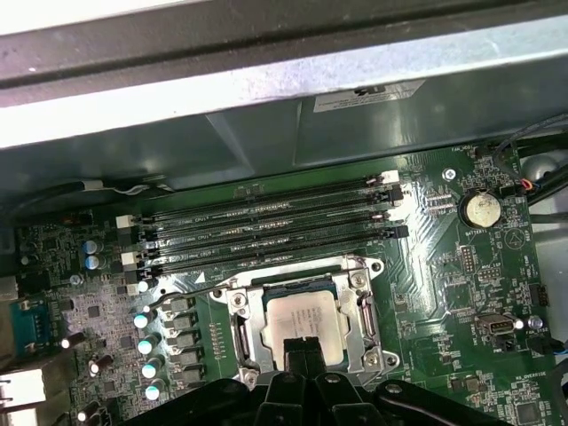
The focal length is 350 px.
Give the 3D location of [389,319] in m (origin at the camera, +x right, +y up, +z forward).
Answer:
(0.063, -0.060, 0.206)

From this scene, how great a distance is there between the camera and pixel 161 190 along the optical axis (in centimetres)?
20.6

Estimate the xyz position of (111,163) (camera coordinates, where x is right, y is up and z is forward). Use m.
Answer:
(-0.069, 0.021, 0.141)

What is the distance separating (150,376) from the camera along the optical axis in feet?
0.65

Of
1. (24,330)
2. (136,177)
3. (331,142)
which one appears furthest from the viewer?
(24,330)

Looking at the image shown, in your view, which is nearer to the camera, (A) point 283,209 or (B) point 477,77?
(B) point 477,77

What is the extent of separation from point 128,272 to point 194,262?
0.119 ft

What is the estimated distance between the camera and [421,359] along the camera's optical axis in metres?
0.21

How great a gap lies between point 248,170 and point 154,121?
0.12 meters

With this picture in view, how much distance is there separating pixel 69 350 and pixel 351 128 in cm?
19.9

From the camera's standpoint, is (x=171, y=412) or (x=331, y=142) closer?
(x=171, y=412)

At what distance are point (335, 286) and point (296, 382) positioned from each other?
0.10m

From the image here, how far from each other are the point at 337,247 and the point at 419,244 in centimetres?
4.9

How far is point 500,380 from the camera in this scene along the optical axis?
205 mm

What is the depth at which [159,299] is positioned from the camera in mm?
206

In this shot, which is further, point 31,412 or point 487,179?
point 487,179

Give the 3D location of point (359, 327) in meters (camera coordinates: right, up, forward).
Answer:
(0.044, -0.063, 0.200)

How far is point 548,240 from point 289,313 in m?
0.17

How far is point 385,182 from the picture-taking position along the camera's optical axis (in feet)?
0.62

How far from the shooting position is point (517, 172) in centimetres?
20.6

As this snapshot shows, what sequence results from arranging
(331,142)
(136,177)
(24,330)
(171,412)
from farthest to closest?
(24,330) → (136,177) → (331,142) → (171,412)

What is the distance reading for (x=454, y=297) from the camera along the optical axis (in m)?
0.21

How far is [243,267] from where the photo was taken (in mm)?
206
